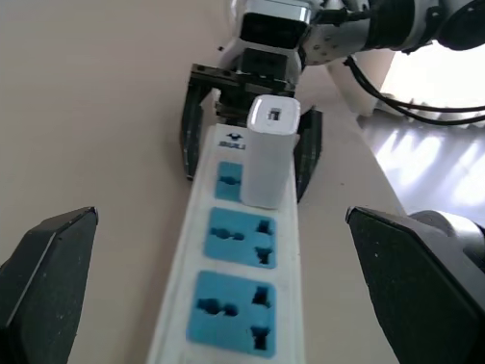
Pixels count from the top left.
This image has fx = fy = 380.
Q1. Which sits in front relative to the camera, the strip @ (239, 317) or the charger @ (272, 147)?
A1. Closer: the strip

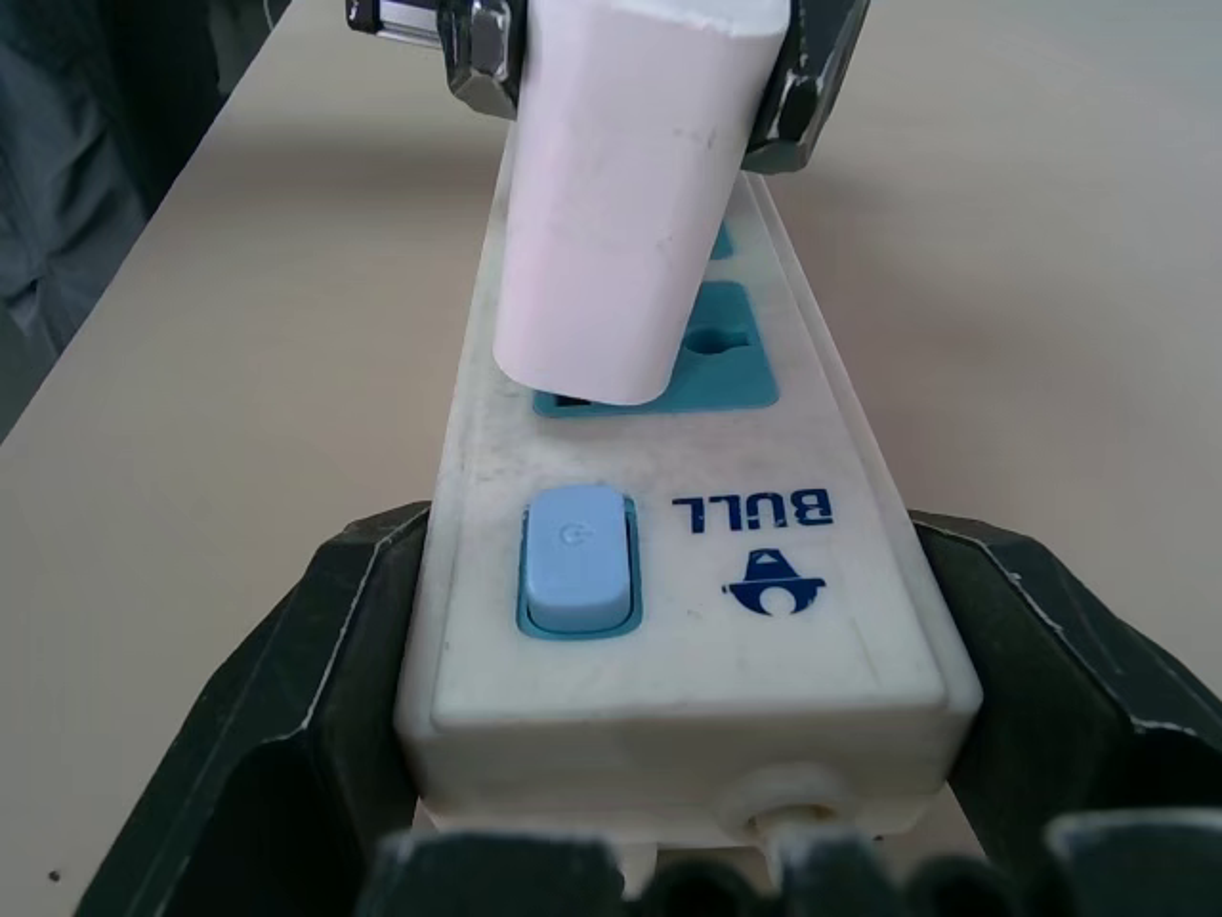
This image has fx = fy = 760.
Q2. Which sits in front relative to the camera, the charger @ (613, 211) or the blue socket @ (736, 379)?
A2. Closer: the charger

